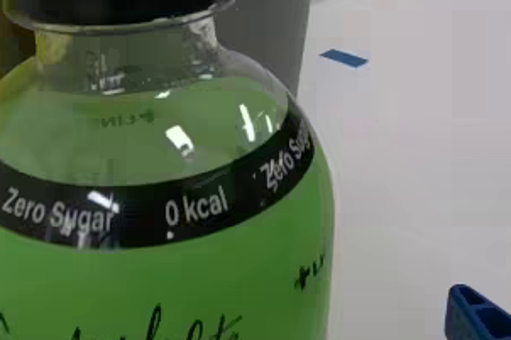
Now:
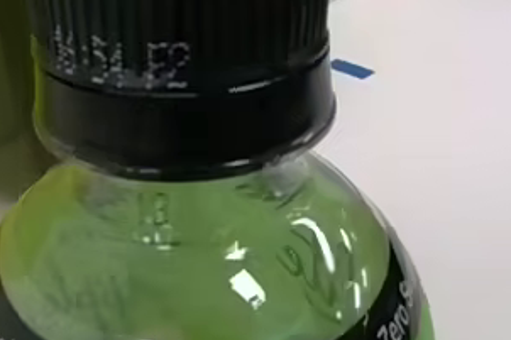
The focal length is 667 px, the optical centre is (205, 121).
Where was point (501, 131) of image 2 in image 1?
[485, 112]
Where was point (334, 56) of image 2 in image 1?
[329, 46]
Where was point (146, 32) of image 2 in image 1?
moved
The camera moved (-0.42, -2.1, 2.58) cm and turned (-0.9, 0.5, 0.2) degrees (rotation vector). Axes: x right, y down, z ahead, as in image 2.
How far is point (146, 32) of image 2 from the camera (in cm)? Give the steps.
Match in image 1: it moved, so can't triangulate
Estimated depth ~ 7.6 cm
